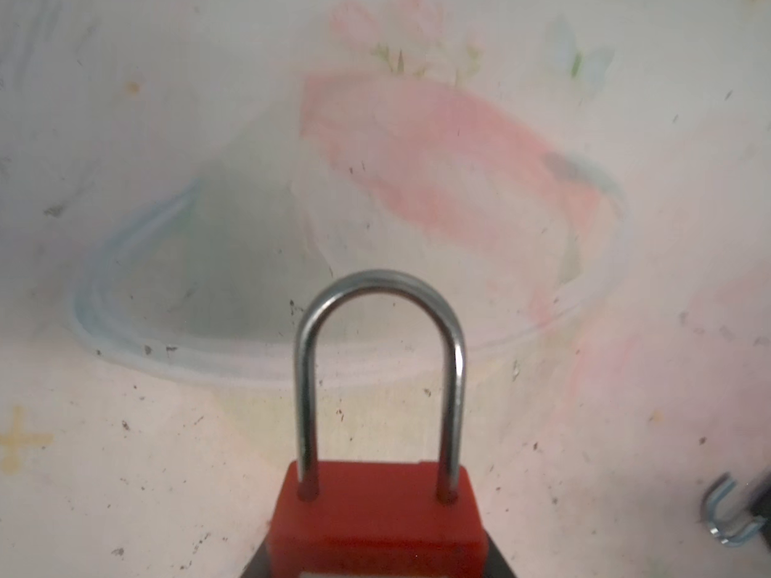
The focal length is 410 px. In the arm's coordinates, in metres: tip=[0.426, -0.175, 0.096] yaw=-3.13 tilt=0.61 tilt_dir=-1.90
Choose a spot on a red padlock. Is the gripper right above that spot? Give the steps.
Red padlock: pixel (377, 544)
Spot straight below the gripper: (367, 549)
Gap right in the picture ≈ -0.003 m
Gap up in the picture ≈ 0.010 m
Picture right, in the arm's axes = (cos(yaw), sin(yaw)) = (cos(-3.13), sin(-3.13)) = (-1.000, -0.012)
Picture up, in the arm's axes = (-sin(yaw), cos(yaw)) = (0.012, -1.000)
Move = gap right · picture right + gap up · picture up = -0.003 · (-1.000, -0.012) + 0.010 · (0.012, -1.000) = (0.003, -0.010) m
New position = tip + move = (0.426, -0.175) + (0.003, -0.010) = (0.429, -0.185) m
Distance to move = √(0.003² + (-0.010)²) = 0.010 m
Lined up (within 0.02 m)? 0.010 < 0.02, so yes
